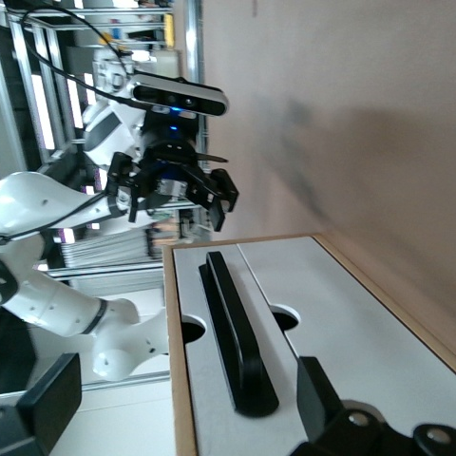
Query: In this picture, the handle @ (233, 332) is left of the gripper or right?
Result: Confirmed: right.
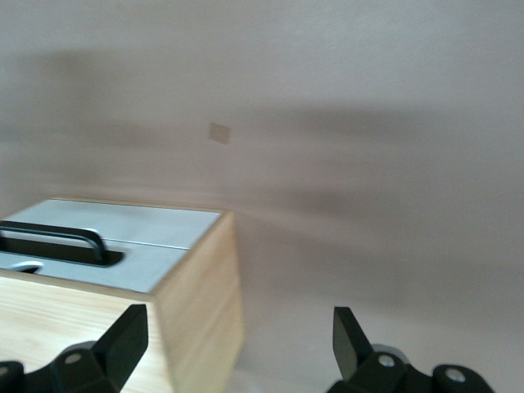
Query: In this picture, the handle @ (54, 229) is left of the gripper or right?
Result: Confirmed: left.
